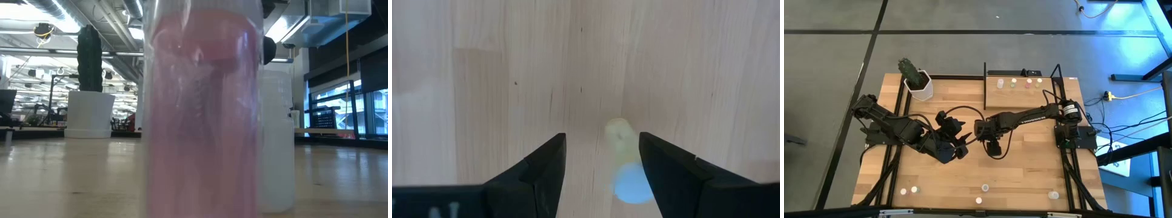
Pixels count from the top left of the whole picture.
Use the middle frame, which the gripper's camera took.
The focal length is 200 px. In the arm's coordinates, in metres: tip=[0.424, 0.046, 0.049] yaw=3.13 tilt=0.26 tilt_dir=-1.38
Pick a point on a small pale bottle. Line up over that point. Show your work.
Small pale bottle: pixel (621, 159)
Going straight down, the gripper lands at: (601, 124)
Gap right in the image ≈ 0.017 m
Gap up in the image ≈ -0.030 m
Image right, in the arm's axes = (cos(yaw), sin(yaw)) = (cos(3.13), sin(3.13)) = (-1.000, 0.012)
Image up, in the arm's axes = (-sin(yaw), cos(yaw)) = (-0.012, -1.000)
Move = gap right * image right + gap up * image up = 0.017 * (-1.000, 0.012) + (-0.030) * (-0.012, -1.000) = (-0.017, 0.030) m
Target = tip + move = (0.424, 0.046) + (-0.017, 0.030) = (0.407, 0.076) m
Distance to move = sqrt((-0.017)^2 + 0.030^2) = 0.034 m
Lined up to begin with (within 0.02 m)? 0.034 >= 0.02, so no
